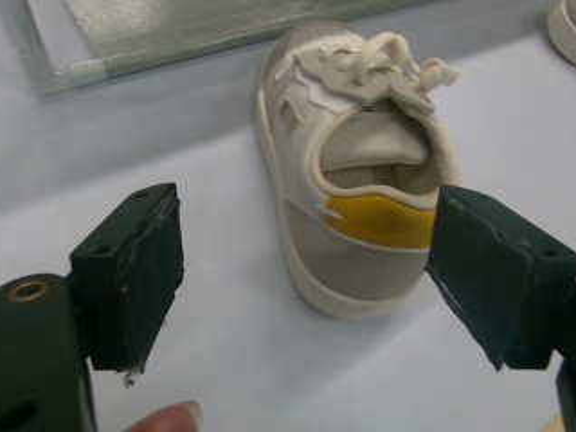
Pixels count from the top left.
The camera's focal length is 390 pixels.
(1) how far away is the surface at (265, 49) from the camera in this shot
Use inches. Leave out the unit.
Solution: 10
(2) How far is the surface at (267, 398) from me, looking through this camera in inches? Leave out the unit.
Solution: 6
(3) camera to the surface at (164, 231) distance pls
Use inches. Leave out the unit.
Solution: 4
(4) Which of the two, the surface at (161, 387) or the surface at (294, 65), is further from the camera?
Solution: surface at (294, 65)
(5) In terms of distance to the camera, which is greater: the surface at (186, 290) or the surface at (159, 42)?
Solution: surface at (159, 42)
